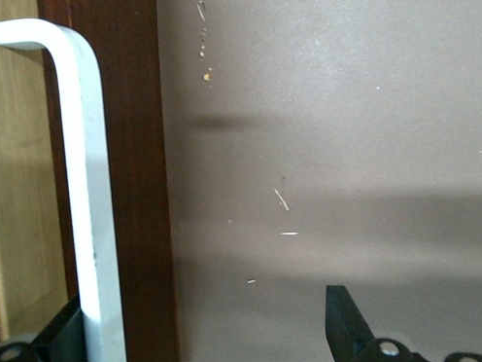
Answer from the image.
Operator: Which side of the fingers is the handle located at 68,48 on, and how far over, in millimeters?
Robot: left: 44 millimeters
Operator: Give me the range from the camera to the handle located at 68,48. In millimeters, please.
Robot: 120 millimeters
Operator: In image space from the wrist cam, does the gripper go up or down toward the handle located at 68,48?
Robot: up
